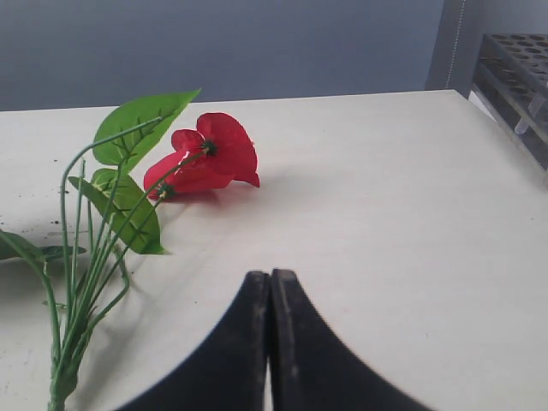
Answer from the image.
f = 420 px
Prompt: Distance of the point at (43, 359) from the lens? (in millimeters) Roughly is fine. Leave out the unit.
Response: 305

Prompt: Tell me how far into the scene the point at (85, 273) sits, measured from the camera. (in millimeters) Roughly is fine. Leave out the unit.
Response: 363

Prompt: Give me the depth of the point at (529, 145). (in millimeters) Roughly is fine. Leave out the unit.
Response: 498

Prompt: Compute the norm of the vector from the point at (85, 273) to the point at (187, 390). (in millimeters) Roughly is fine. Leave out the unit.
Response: 337

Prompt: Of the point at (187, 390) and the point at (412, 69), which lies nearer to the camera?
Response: point at (187, 390)

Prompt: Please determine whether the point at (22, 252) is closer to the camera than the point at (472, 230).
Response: Yep.

